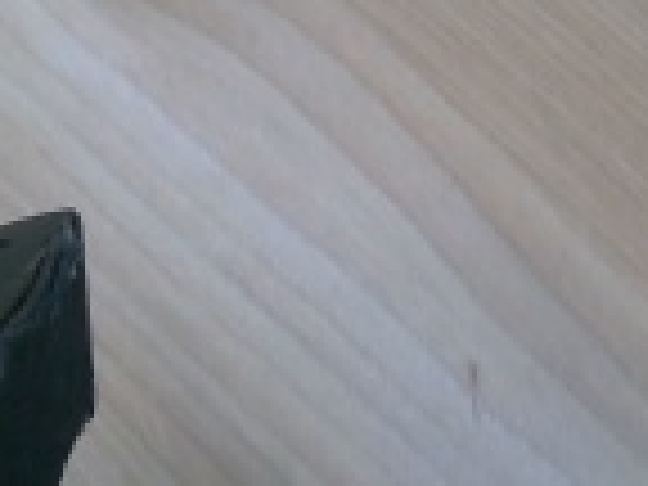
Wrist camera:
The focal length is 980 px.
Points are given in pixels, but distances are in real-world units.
the spot at pixel 83,105 to the spot at pixel 555,191 straight line - 9 cm.
camera range to the spot at pixel 591,348 - 17 cm.
the spot at pixel 141,357 z distance from camera - 16 cm.
the spot at pixel 83,105 depth estimate - 17 cm.
the spot at pixel 501,416 distance from lens - 16 cm.
distance the spot at pixel 492,182 to the spot at pixel 510,353 - 3 cm.
the spot at pixel 555,191 depth - 19 cm.
range to the spot at pixel 492,182 - 18 cm.
